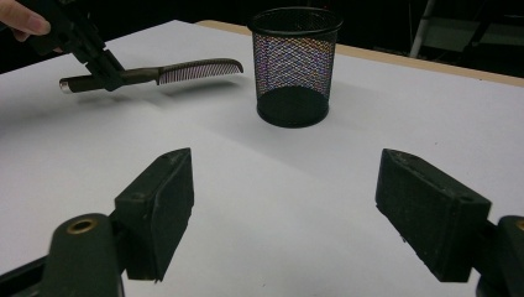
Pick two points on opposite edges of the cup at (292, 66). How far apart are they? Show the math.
Real size ≈ 7.4 cm
Endpoints: (255, 66), (331, 66)
Apparent size = 331 - 255 = 76 px
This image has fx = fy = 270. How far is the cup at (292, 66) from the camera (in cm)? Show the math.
Depth = focal length * real size / apparent size = 270 * 7.4 / 76 = 26.3 cm
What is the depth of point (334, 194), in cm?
21.8
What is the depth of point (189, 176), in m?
0.088
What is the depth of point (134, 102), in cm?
34.5
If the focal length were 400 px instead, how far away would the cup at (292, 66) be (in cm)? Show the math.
Depth = focal length * real size / apparent size = 400 * 7.4 / 76 = 38.9 cm
